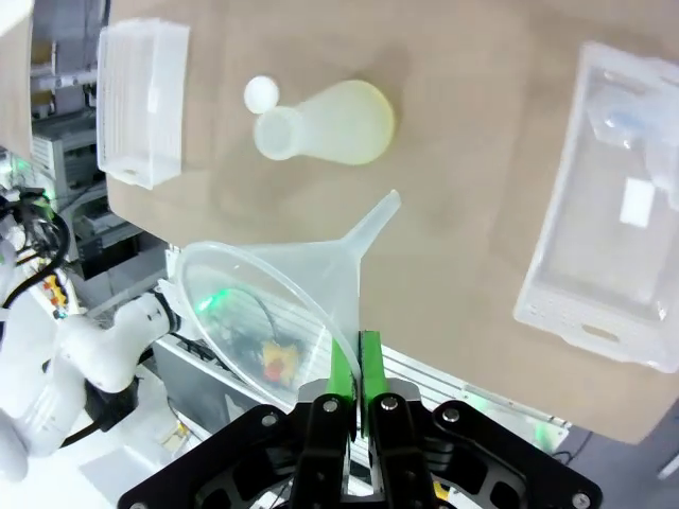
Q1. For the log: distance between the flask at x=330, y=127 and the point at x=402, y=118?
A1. About 122 mm.

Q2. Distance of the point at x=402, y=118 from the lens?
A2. About 432 mm.

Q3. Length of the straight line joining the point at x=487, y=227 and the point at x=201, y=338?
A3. About 810 mm.

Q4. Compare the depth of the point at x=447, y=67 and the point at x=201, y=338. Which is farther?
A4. The point at x=201, y=338.

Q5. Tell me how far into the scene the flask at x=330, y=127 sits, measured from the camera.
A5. About 353 mm.

